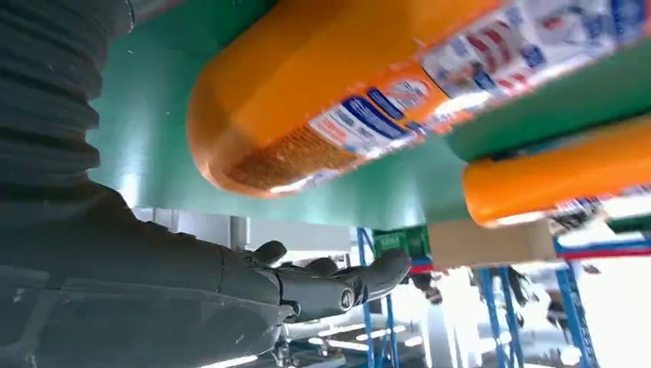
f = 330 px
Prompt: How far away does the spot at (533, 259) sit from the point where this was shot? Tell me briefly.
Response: Roughly 24.8 inches.

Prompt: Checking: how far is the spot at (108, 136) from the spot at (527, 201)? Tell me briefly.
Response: They're about 15.0 inches apart.

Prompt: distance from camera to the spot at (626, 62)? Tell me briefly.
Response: Looks like 8.1 inches.

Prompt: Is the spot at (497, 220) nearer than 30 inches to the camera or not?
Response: yes

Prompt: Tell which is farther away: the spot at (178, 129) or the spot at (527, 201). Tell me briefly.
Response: The farther one is the spot at (527, 201).

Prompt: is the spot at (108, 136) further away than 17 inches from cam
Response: no

